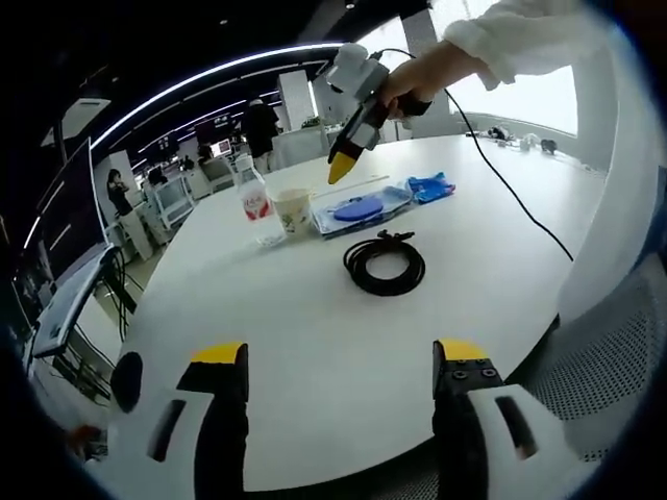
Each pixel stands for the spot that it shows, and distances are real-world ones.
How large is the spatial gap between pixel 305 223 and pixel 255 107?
2.667m

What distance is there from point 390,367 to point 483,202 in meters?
0.413

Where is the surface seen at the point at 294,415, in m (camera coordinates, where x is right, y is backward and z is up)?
(-0.042, -0.155, -0.153)

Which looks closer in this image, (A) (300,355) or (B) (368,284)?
(A) (300,355)

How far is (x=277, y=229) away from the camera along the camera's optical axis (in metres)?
0.413

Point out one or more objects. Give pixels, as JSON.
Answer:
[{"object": "coiled black cable", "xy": [385, 264]}]

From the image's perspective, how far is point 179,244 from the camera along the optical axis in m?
0.548

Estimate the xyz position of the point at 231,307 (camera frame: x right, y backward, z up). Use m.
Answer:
(-0.160, -0.289, -0.089)

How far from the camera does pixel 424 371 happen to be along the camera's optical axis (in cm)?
17.0

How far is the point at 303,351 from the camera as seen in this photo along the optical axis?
0.215 metres

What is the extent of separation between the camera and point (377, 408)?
0.492 ft

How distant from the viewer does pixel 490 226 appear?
1.095 ft

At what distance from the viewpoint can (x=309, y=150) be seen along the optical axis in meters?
1.652

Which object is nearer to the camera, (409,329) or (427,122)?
(409,329)

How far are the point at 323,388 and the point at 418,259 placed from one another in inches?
8.06

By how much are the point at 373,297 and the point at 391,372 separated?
10.2cm

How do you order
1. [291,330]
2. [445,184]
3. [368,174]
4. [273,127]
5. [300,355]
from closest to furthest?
1. [300,355]
2. [291,330]
3. [445,184]
4. [368,174]
5. [273,127]

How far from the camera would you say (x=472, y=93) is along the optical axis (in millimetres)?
1806
